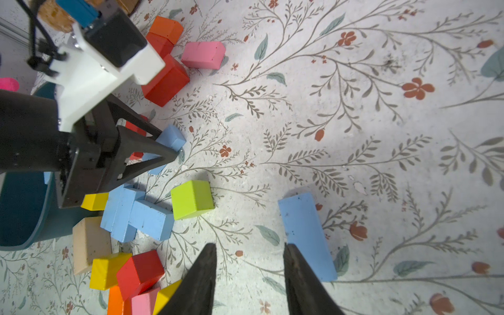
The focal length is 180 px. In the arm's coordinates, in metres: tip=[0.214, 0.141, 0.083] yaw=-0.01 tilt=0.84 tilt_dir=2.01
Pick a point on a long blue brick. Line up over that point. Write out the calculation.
Long blue brick: at (305, 234)
Spot straight below the gripper: (286, 235)
Offset right in the image: about 0.019 m
Offset up in the image: about 0.003 m
Image right, in the arm's axes = (cos(yaw), sin(yaw)) = (cos(-0.01), sin(-0.01)) = (1.000, -0.010)
Image up, in the arm's axes = (-sin(yaw), cos(yaw)) = (0.010, 1.000)
Move = offset right * image right + offset up * image up = 0.019 * (1.000, -0.010) + 0.003 * (0.010, 1.000) = (0.019, 0.003) m
Goal = tip + move = (0.214, 0.141) + (0.019, 0.003) = (0.233, 0.144) m
Length of the move = sqrt(0.019^2 + 0.003^2) = 0.019 m
Lined up to begin with (within 0.02 m)? 0.019 < 0.02, so yes
